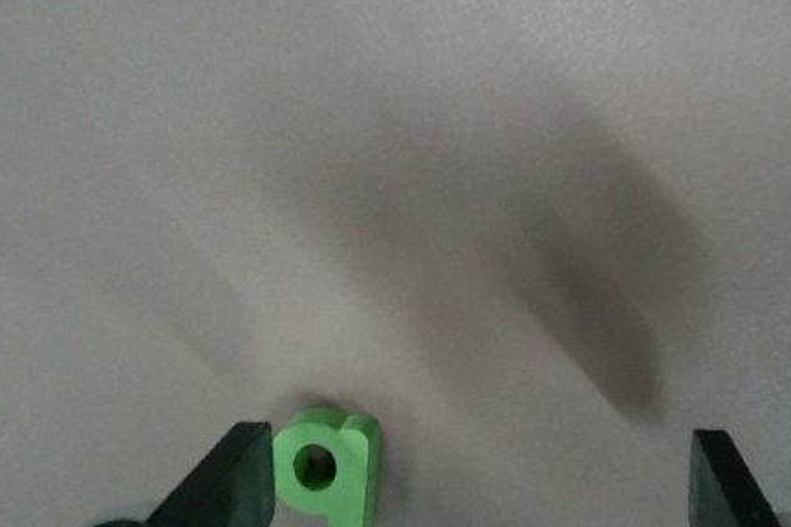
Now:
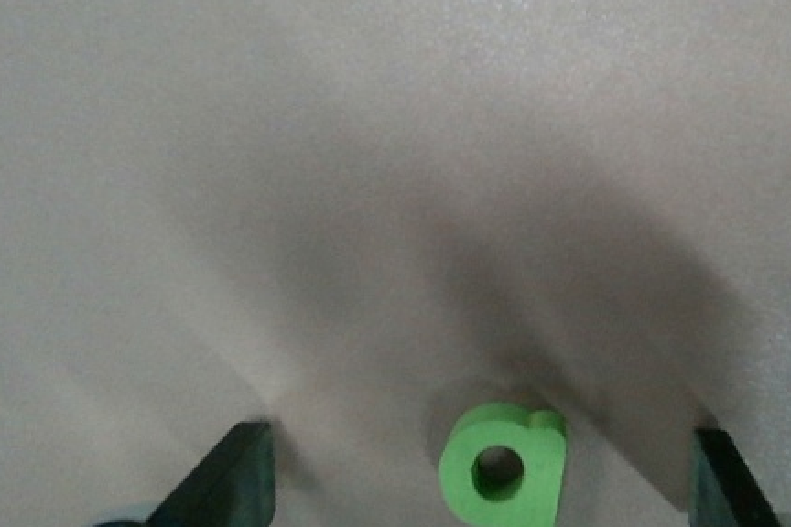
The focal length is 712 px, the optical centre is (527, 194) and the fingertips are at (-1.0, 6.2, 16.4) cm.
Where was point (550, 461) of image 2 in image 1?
[356, 457]
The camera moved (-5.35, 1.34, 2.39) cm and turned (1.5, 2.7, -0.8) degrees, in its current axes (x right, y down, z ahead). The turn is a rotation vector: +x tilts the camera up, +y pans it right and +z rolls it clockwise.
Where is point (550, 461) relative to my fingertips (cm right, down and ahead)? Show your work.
In image 1: (356, 457)
Lens distortion: small
Without the rotation = (356, 457) rotated by (-1.5, -2.7, 0.8) degrees = (314, 479)
Shift in x = 314 - 550 = -236 px
Pixels from centre = 314 - 527 = -213 px
Depth = (focal length × move right - pixels from centre × move ahead) / shift = (712 × (-5.35) - (-213) × 2.39) / (-236) = (-3809.2 - (-509.07)) / (-236) = -3300.13 / (-236) = 14.0 cm
Right of the camera = (x - centre x) × depth / focal length = (550 - 527) × 14.0 / 712 = 0.5 cm
Down from the camera = (y - centre y) × depth / focal length = (461 - 194) × 14.0 / 712 = 5.2 cm
Offset = (right, down, depth) - fingertips = (0.5, 5.2, 14.0) - (-1.0, 6.2, 16.4) = (1.5, -1.0, -2.4) cm
Between the fingers? maybe
